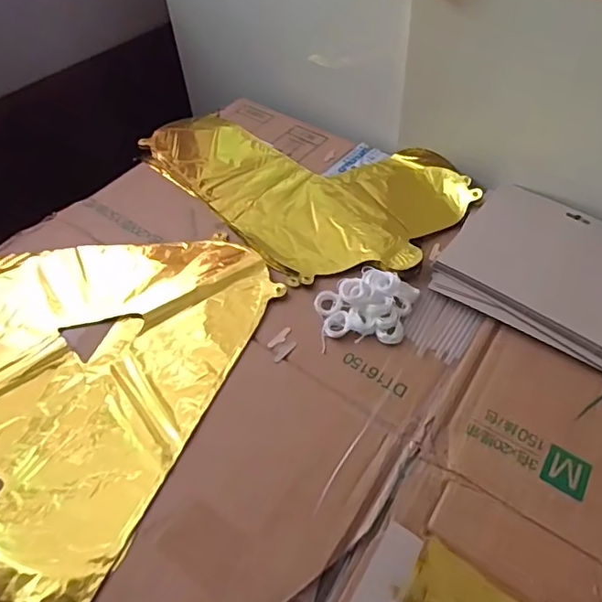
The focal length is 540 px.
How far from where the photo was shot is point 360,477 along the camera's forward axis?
1.459 feet

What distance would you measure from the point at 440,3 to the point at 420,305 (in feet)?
1.052

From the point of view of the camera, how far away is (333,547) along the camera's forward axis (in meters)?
0.419

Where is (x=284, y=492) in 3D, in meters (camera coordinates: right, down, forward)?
(-0.011, 0.145, 0.444)

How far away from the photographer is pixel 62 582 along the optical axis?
1.366ft

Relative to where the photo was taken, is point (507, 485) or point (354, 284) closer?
point (507, 485)

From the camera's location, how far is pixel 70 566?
0.422m

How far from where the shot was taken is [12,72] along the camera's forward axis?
95.3 centimetres

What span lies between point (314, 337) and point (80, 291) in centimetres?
25.1

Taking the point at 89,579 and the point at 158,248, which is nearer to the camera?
the point at 89,579

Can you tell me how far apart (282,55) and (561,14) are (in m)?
0.536

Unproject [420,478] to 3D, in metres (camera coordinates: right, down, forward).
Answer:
(0.096, 0.136, 0.440)

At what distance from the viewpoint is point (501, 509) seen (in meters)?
0.422

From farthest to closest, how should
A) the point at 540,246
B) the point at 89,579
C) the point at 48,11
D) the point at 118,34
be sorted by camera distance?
the point at 118,34
the point at 48,11
the point at 540,246
the point at 89,579

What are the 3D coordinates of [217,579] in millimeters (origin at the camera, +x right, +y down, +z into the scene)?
(-56, 191, 415)

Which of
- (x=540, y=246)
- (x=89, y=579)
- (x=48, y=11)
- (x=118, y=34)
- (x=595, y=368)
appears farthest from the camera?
(x=118, y=34)

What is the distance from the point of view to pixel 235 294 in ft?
1.810

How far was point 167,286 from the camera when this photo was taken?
0.566 metres

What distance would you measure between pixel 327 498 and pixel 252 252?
0.264 meters

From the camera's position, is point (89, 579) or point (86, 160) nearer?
point (89, 579)

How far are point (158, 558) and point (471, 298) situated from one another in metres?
0.345

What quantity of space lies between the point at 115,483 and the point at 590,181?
2.010ft

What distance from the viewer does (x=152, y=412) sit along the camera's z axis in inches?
19.08
